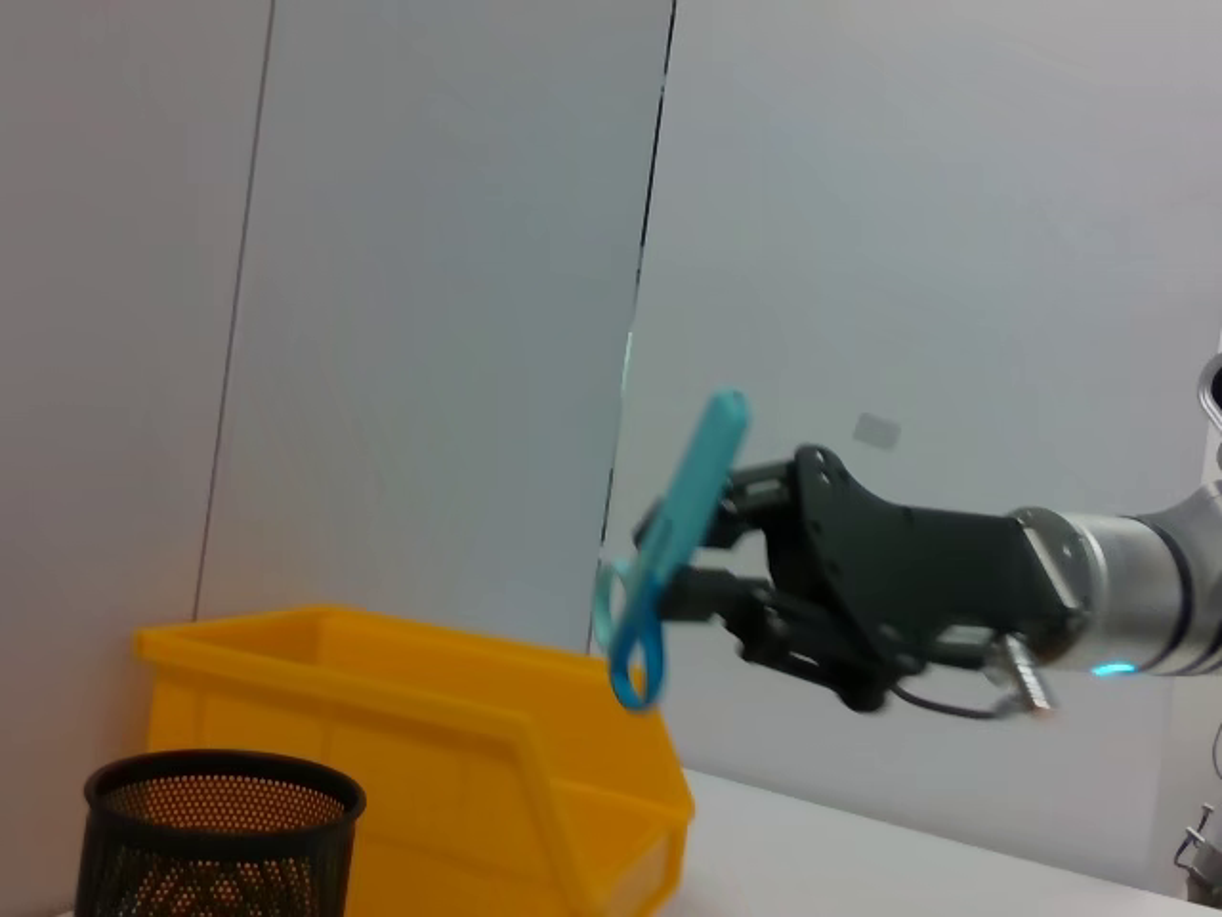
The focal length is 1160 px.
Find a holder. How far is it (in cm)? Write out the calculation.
Position in the image: (220, 841)
Edges: (84, 832), (354, 832)
Size in pixels = 354 - 84 = 270 px
Actual size ≈ 7.5 cm
Distance from the camera = focal length · actual size / size in pixels = 1160 · 7.5 / 270 = 32.2 cm
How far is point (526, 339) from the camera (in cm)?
77.1
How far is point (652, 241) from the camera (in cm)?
89.4
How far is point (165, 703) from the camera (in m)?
0.49
